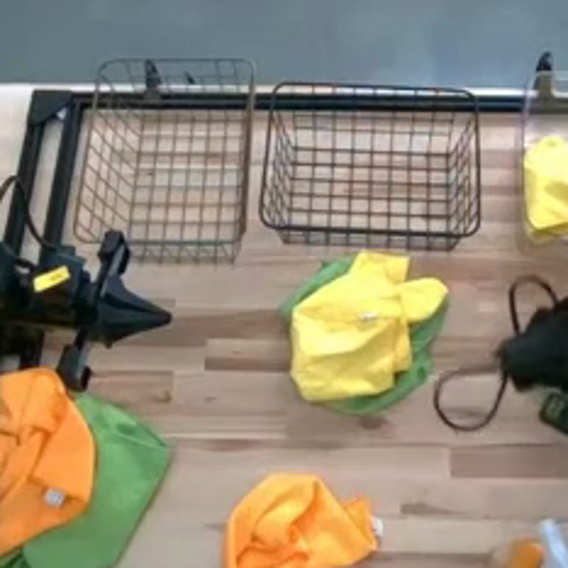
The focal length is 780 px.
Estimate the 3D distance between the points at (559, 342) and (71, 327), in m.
0.522
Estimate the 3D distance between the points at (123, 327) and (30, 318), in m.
0.099
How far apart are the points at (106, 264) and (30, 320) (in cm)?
10.0
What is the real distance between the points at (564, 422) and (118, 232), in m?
0.550
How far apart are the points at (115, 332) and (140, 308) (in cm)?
4.2
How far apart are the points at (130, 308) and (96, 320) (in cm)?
4.1
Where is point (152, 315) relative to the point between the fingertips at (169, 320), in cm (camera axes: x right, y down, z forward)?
-1.7, -0.6, -0.7
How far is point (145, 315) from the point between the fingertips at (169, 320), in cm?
2.7
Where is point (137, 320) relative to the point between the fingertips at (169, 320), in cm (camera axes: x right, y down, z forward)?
-3.2, -0.2, -1.3
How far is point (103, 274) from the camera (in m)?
0.881
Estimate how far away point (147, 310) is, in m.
0.862
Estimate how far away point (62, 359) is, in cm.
80.6
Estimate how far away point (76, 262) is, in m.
0.815
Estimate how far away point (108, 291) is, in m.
0.852
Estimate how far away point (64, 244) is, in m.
0.830
